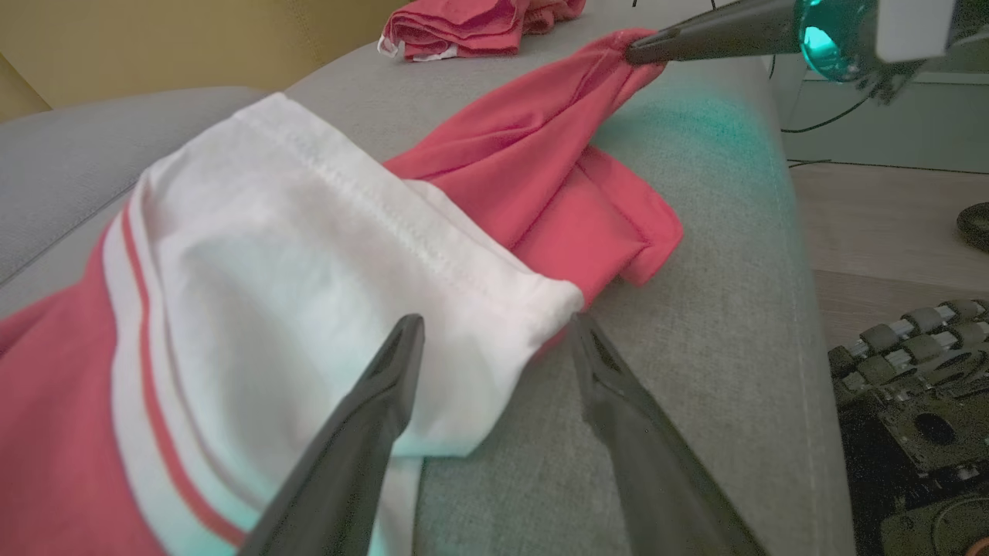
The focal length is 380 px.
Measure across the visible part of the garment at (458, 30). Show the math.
Physical size ≈ 14.7 cm
Opposite edges: (383, 30), (549, 30)
Size in pixels = 549 - 383 = 166 px
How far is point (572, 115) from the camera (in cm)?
17.0
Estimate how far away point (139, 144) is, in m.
0.435
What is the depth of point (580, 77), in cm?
18.2
